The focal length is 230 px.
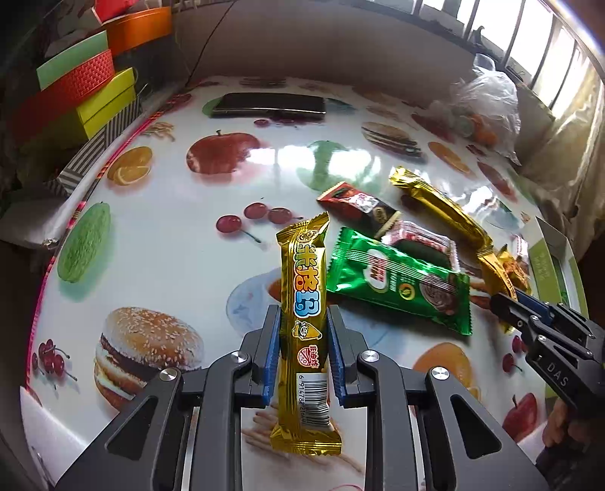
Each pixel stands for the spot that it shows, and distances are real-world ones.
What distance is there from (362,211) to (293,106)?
8.19 inches

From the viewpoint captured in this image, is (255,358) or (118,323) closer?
(255,358)

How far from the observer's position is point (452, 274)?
160 mm

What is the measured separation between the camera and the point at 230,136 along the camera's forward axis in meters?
0.24

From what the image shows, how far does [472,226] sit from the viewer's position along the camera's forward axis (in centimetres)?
18.4

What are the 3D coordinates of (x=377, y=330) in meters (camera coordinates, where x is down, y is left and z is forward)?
(0.052, -0.052, 0.146)

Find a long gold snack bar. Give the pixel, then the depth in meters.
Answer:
(306, 321), 0.105 meters

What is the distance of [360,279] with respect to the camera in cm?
15.4

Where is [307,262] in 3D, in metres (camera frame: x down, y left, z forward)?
(0.004, -0.003, 0.119)

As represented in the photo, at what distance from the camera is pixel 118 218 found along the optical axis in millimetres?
169

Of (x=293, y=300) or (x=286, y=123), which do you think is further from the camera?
(x=286, y=123)

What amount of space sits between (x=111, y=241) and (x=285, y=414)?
195 millimetres

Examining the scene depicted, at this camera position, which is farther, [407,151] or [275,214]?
[407,151]

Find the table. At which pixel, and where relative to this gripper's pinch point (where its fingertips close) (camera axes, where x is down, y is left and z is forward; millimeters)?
(158,234), offset (-51, 117, 35)

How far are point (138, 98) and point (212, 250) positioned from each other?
376 millimetres

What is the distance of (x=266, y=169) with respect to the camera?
0.21 metres

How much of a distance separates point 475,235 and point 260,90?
39.4 centimetres

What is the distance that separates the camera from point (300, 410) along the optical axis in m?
0.09

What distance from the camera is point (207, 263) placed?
15.9 cm
